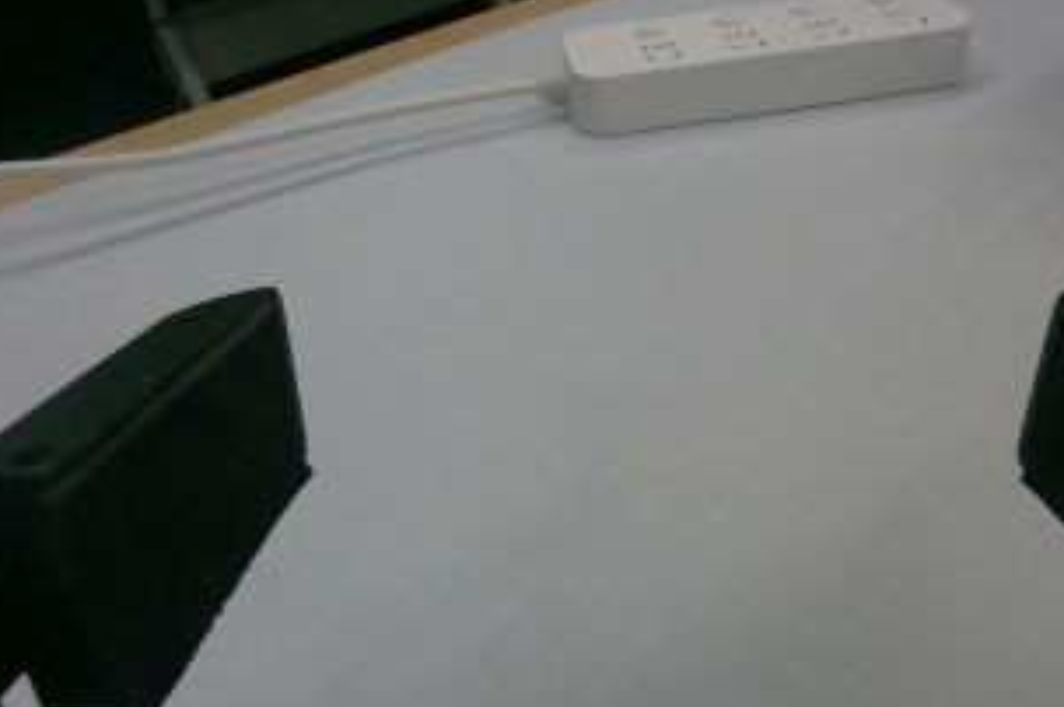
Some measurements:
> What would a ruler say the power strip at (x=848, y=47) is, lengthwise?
About 19.7 cm.
